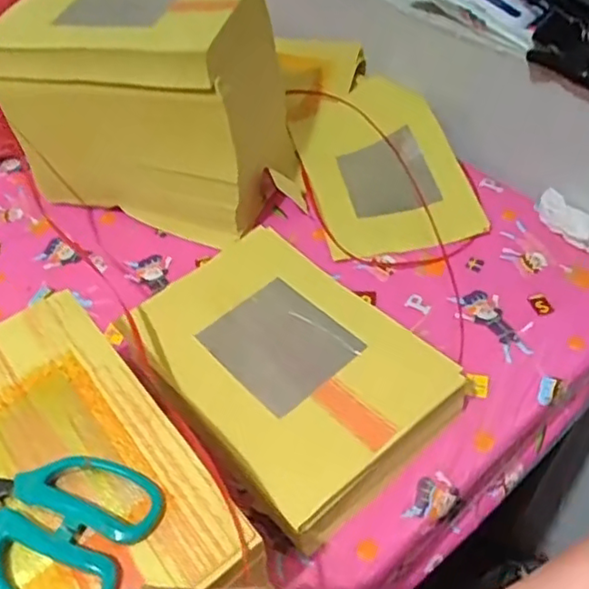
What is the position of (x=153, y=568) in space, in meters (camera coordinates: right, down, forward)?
(-0.074, 0.144, 0.341)

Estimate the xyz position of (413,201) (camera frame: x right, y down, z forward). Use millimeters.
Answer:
(127, -100, 681)

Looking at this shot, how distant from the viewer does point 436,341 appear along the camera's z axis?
1.807 feet

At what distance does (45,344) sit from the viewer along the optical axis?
0.44 meters

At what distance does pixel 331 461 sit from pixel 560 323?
0.25 meters

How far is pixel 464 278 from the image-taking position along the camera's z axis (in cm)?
58.9

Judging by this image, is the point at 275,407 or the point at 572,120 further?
the point at 572,120

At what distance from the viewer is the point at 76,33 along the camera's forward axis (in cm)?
56.1

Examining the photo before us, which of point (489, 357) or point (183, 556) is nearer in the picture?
point (183, 556)

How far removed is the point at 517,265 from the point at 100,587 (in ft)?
1.44

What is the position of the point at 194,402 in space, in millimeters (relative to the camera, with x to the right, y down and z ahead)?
(-74, 80, 477)

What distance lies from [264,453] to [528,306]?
273mm

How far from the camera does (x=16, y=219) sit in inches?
26.79

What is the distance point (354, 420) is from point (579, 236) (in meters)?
0.30

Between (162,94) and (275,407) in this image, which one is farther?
(162,94)

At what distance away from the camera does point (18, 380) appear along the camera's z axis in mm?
420

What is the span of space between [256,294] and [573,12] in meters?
0.38

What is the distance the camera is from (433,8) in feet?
2.17

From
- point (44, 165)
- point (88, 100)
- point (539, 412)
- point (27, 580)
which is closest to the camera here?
point (27, 580)

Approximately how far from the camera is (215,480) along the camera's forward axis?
37.1 cm

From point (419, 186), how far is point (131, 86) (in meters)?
0.31

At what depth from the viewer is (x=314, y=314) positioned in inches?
20.58

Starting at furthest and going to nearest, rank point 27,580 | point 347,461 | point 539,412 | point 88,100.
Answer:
point 88,100, point 539,412, point 347,461, point 27,580
